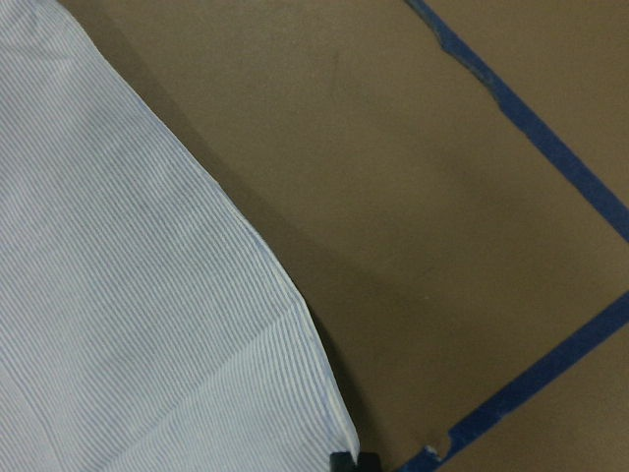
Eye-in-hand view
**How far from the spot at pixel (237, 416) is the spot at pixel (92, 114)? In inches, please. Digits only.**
7.1

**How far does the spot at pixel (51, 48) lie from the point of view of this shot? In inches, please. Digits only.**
10.4

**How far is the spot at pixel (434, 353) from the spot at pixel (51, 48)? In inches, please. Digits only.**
10.6

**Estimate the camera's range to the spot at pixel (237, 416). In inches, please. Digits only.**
8.2

